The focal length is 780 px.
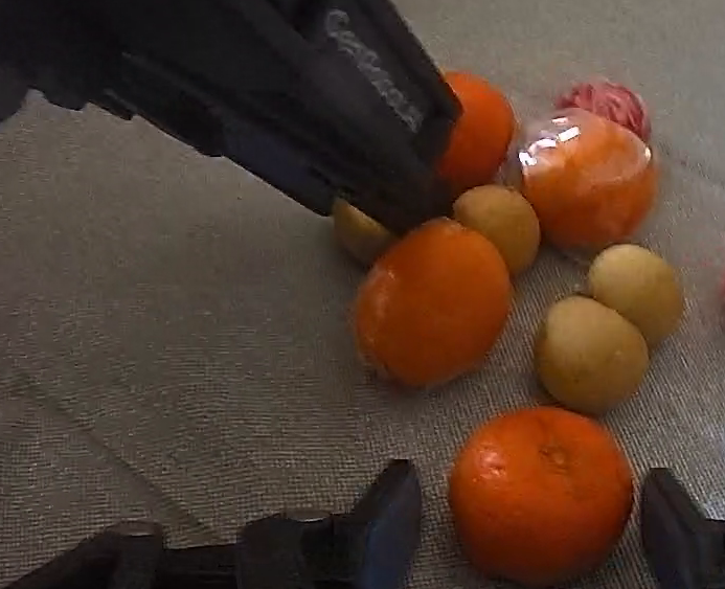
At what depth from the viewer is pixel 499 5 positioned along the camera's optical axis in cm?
32.8

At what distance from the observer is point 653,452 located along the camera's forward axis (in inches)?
6.99

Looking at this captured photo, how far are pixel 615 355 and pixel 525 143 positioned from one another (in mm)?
75

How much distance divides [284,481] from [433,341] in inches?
1.86

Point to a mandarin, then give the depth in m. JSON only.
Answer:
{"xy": [542, 495], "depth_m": 0.126}

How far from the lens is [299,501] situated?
0.172 meters

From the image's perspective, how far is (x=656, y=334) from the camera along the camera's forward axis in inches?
7.50

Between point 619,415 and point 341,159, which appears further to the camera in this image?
point 619,415

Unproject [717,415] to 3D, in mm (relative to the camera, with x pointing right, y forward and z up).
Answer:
(90, 184, -31)

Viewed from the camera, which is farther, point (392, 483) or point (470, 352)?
point (470, 352)

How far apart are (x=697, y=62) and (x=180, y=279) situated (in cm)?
22.8

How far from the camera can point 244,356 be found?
20.0 centimetres

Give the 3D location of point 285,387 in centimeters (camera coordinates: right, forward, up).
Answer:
(-1.9, 19.3, -2.3)

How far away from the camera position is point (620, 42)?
1.014 feet

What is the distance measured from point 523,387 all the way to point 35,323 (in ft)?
0.444

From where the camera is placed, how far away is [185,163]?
0.254m

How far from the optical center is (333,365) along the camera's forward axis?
197 millimetres

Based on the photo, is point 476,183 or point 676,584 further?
point 476,183
